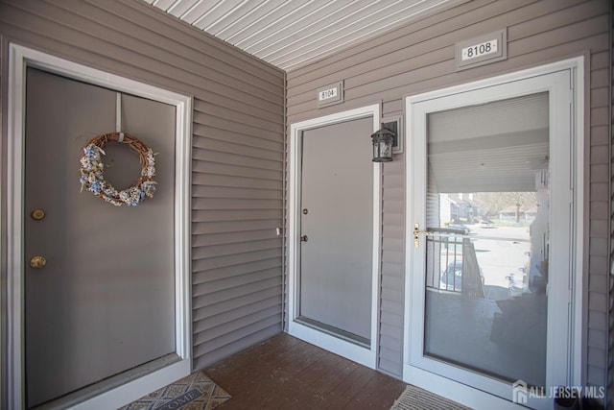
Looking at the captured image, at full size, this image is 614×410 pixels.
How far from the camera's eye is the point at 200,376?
2344mm

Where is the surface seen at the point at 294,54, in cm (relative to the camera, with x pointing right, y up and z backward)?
(-12, 144, -280)

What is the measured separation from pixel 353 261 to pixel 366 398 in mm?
1063

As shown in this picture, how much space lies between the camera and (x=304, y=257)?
3088 mm

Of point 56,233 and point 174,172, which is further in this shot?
point 174,172

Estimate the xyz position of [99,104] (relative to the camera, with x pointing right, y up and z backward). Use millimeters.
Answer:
(-1381, 670, -1952)

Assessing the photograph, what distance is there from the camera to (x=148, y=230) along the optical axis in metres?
2.20

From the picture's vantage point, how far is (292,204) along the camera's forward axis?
122 inches

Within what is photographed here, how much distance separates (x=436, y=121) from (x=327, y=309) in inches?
77.1

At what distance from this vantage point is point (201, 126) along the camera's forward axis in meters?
2.46

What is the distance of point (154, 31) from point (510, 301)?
3.11 metres

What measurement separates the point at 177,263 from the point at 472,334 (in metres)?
2.25

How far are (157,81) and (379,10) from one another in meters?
1.72

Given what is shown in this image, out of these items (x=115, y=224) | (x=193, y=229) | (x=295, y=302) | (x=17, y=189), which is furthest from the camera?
(x=295, y=302)

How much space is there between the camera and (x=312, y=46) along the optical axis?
266 centimetres

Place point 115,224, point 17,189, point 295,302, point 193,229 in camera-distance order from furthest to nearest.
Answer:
1. point 295,302
2. point 193,229
3. point 115,224
4. point 17,189

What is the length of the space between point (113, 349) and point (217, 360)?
33.8 inches

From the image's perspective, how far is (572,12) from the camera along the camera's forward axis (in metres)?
1.68

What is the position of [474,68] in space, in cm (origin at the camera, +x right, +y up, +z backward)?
(114, 93, -200)

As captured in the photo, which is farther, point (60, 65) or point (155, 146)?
point (155, 146)

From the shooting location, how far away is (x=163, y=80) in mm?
2215

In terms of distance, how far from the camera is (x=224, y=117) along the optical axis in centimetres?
262
